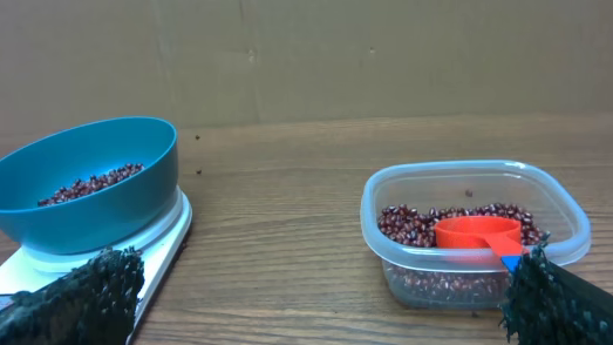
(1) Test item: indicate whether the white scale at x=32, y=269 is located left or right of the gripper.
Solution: Left
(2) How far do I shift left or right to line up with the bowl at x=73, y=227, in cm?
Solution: 20.1 cm to the left
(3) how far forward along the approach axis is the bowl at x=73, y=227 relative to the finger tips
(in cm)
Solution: 16.3 cm
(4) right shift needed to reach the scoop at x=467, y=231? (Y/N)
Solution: Y
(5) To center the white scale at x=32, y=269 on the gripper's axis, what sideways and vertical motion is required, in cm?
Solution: 26.4 cm to the left, 17.7 cm down
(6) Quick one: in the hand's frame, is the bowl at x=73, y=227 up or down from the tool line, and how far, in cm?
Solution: 11.8 cm down
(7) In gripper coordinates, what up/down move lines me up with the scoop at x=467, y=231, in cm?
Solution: 12.0 cm down
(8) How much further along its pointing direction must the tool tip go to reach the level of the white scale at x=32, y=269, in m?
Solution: 0.178 m
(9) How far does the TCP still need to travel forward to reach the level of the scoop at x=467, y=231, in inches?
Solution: 6.4 in
